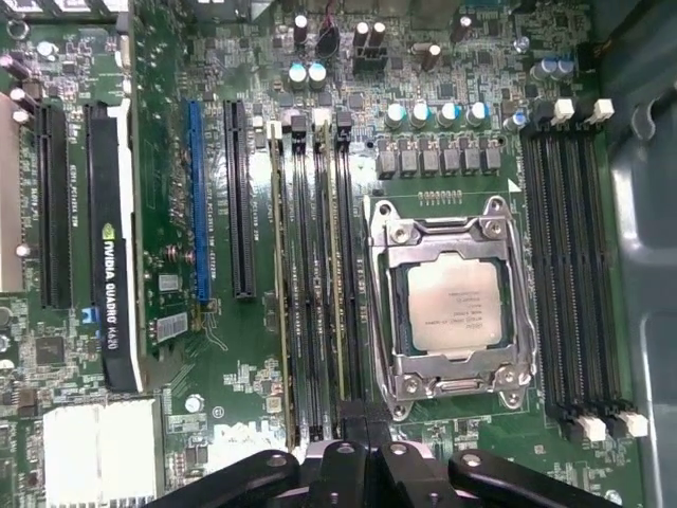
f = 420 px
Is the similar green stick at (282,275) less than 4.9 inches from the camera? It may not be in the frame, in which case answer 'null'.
Nope.
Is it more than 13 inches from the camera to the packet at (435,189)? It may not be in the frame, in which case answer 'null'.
null
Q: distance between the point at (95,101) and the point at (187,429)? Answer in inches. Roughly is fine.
Approx. 6 inches.
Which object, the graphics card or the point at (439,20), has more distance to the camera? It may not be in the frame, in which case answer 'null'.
The point at (439,20).
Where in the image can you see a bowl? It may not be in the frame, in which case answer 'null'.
null
